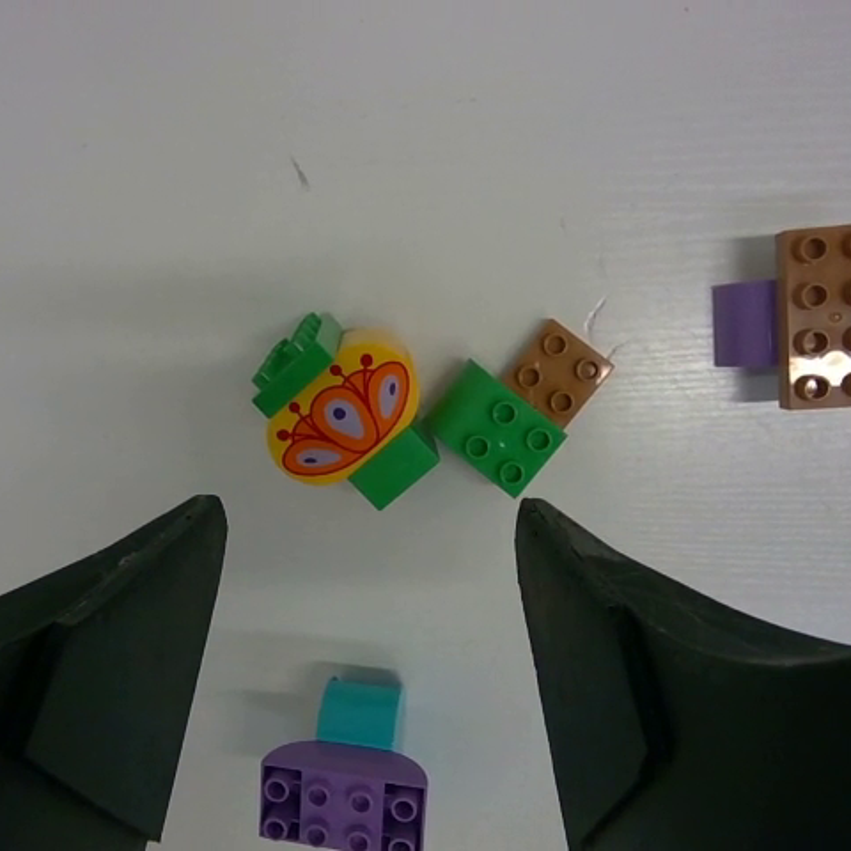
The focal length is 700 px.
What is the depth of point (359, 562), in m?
0.305
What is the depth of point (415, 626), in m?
0.305
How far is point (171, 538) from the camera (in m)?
0.118
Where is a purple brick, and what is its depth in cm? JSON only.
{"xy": [344, 795], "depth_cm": 25.4}
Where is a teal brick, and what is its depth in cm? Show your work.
Position in the image: (357, 711)
Opposite edges: (319, 709), (400, 719)
Size in pixels = √((400 − 319)² + (719 − 709)²) = 82 px
Physical size ≈ 3.3 cm
Distance = focal length × physical size / size in pixels = 700 × 3.3 / 82 = 28.2 cm
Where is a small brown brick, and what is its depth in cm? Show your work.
Position in the image: (561, 373)
Opposite edges: (525, 346), (591, 398)
Size in pixels = √((591 − 525)² + (398 − 346)²) = 84 px
Physical size ≈ 3.3 cm
Distance = focal length × physical size / size in pixels = 700 × 3.3 / 84 = 27.5 cm
